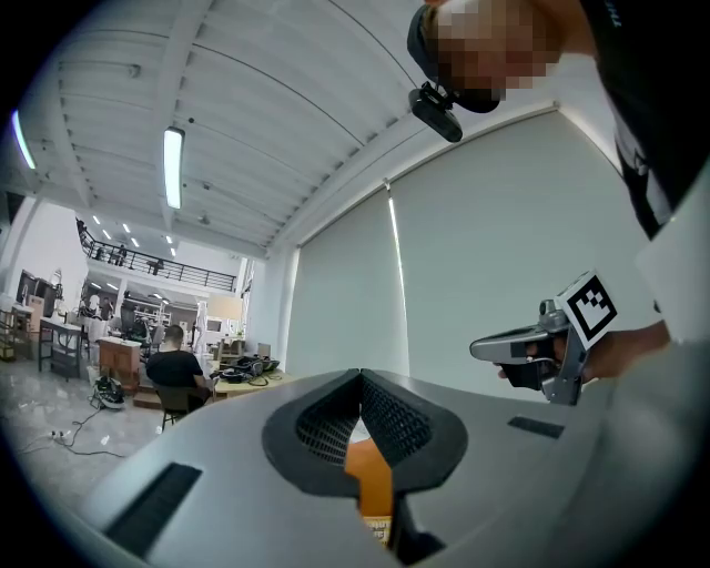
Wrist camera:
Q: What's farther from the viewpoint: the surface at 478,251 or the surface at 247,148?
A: The surface at 247,148
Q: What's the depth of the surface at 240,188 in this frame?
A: 1.67 m
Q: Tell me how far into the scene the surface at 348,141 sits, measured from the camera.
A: 1.32 m
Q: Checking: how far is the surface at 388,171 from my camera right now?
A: 1.37 m
